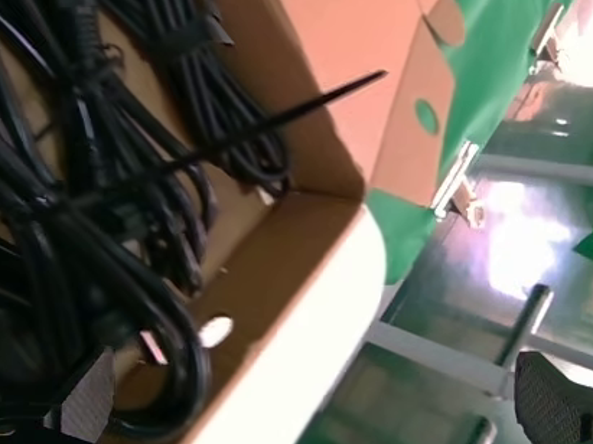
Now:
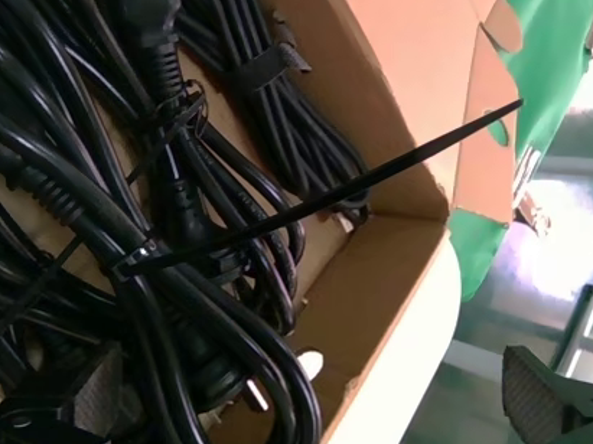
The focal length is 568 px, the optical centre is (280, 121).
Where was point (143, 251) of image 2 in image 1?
[41, 201]
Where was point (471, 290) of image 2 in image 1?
[398, 274]
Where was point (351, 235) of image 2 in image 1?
[273, 210]
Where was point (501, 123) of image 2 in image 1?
[432, 111]
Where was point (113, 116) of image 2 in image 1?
[31, 74]
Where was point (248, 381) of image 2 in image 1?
[142, 333]
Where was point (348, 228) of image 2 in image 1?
[268, 201]
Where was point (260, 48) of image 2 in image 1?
[184, 19]
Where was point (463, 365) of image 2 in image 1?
[410, 355]
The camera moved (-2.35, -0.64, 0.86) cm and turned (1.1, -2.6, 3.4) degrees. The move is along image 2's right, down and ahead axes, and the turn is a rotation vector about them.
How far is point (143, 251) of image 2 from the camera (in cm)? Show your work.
In image 1: (41, 201)
Lens distortion: small
Without the rotation = (41, 201) rotated by (-1.1, 2.6, -3.4) degrees = (75, 224)
Shift in x = 75 - 143 = -68 px
Pixels from centre = 75 - 280 = -205 px
Depth = (focal length * move right - pixels from centre * move ahead) / shift = (568 * (-2.35) - (-205) * 0.86) / (-68) = (-1334.8 - (-176.3)) / (-68) = -1158.5 / (-68) = 17.0 cm
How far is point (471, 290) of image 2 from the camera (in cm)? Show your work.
In image 1: (398, 274)
Lens distortion: small
Without the rotation = (398, 274) rotated by (-1.1, 2.6, -3.4) degrees = (435, 279)
Shift in x = 435 - 471 = -36 px
Pixels from centre = 435 - 280 = 155 px
Depth = (focal length * move right - pixels from centre * move ahead) / shift = (568 * (-2.35) - 155 * 0.86) / (-36) = (-1334.8 - 133.3) / (-36) = -1468.1 / (-36) = 40.8 cm
